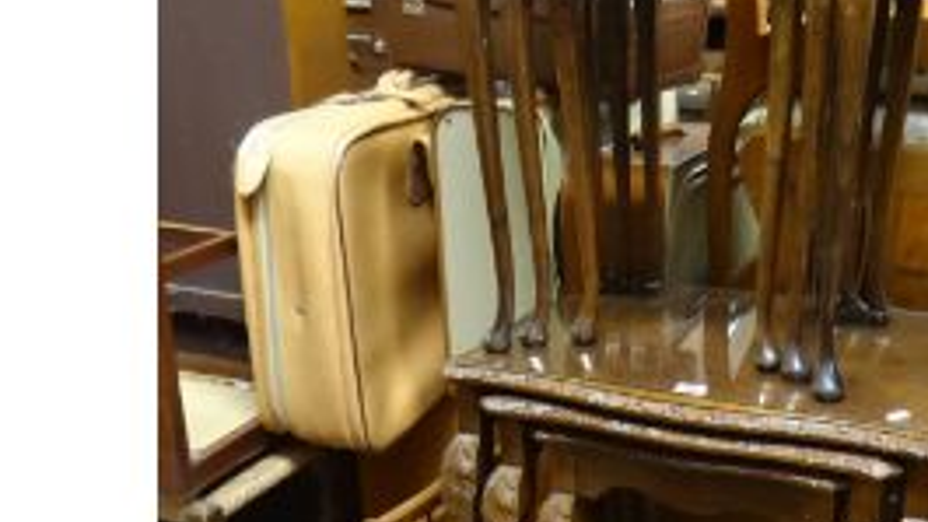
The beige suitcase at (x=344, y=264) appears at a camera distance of 190.6 cm.
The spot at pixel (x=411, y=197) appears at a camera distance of 198.1 cm.
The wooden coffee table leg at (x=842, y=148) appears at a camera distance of 157.8 cm.
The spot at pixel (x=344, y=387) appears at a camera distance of 196.9 cm.
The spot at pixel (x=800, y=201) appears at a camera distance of 161.0 cm.
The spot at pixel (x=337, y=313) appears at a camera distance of 192.5 cm.
